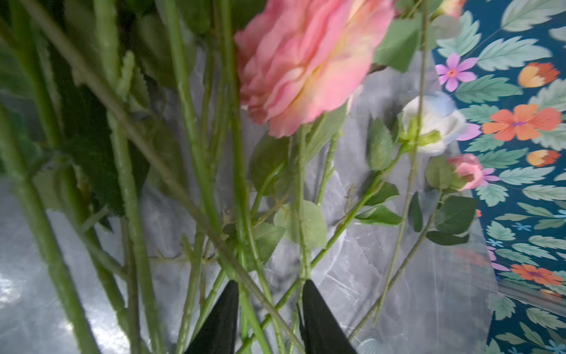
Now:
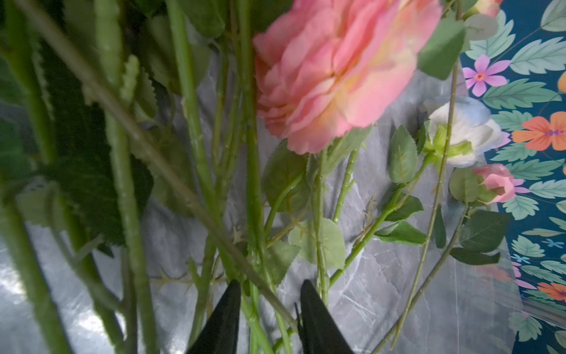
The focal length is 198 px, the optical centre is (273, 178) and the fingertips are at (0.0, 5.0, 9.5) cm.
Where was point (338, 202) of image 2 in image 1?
[320, 188]
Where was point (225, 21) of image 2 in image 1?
[210, 19]
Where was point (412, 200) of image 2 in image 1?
[389, 186]
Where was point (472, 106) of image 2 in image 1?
[439, 99]
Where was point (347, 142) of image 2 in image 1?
[324, 130]
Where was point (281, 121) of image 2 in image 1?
[261, 108]
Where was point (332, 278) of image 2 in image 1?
[315, 258]
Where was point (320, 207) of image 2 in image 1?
[301, 188]
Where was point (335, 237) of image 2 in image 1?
[317, 218]
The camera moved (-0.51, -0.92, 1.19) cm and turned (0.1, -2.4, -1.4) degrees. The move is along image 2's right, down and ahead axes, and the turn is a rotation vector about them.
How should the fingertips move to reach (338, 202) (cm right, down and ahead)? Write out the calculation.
In image 1: (320, 188)
Lens distortion: small
Corrected for the turn = (320, 188) rotated by (-0.1, 2.4, 1.4) degrees = (329, 190)
Disparity in y = 190 − 202 = -12 px
Pixels from centre = 190 − 178 = 12 px
Depth = (focal length × move down − pixels from centre × move ahead) / disparity = (198 × (-0.92) − 12 × 1.19) / (-12) = (-182.16 − 14.28) / (-12) = -196.44 / (-12) = 16.4 cm
Right of the camera = (x − centre x) × depth / focal length = (338 − 273) × 16.4 / 198 = 5.4 cm
Down from the camera = (y − centre y) × depth / focal length = (202 − 178) × 16.4 / 198 = 2.0 cm
From the fingertips = (right, down, depth) − fingertips = (5.4, 2.0, 16.4) − (0.0, 5.0, 9.5) = (5.4, -3.0, 6.9) cm
Would the fingertips close on that exact spot? no
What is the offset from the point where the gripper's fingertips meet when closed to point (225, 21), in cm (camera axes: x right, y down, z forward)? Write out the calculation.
In image 1: (210, 19)
Lens distortion: small
Corrected for the turn = (210, 19) rotated by (-0.1, 2.4, 1.4) degrees = (223, 20)
Disparity in x = 223 − 225 = -2 px, too small to triangulate
Depth ≈ 7.7 cm
Right of the camera ≈ -1.9 cm
Down from the camera ≈ -5.8 cm
From the fingertips = (right, down, depth) − fingertips = (-1.9, -5.8, 7.7) − (0.0, 5.0, 9.5) = (-1.9, -10.8, -1.8) cm
Would the fingertips close on that exact spot? no
